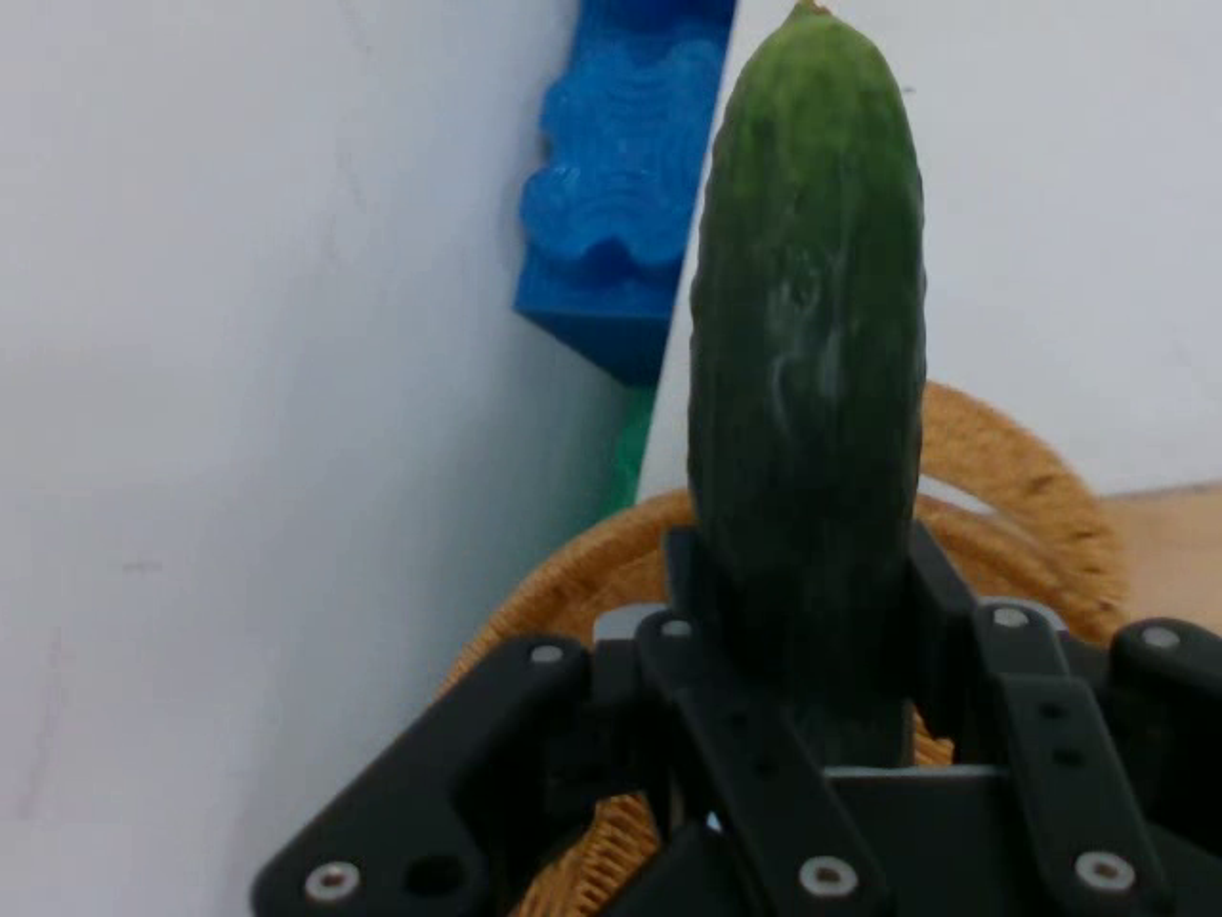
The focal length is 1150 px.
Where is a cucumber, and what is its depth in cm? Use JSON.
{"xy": [808, 287], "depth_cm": 14.8}
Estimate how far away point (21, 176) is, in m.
0.44
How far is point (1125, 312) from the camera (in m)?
0.39
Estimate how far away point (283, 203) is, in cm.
54.6
